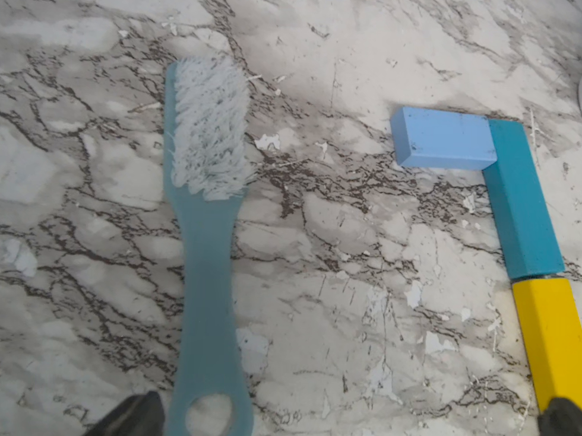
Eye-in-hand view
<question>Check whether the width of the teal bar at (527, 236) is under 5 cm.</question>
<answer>Yes.</answer>
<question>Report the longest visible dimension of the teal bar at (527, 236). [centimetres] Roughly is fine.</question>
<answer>Around 9 cm.</answer>
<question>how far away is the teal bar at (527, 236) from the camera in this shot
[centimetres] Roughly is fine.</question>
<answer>Around 22 cm.</answer>
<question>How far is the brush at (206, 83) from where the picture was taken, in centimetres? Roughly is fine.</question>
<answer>Around 18 cm.</answer>
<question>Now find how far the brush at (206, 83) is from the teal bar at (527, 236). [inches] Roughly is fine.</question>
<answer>Around 7 in.</answer>
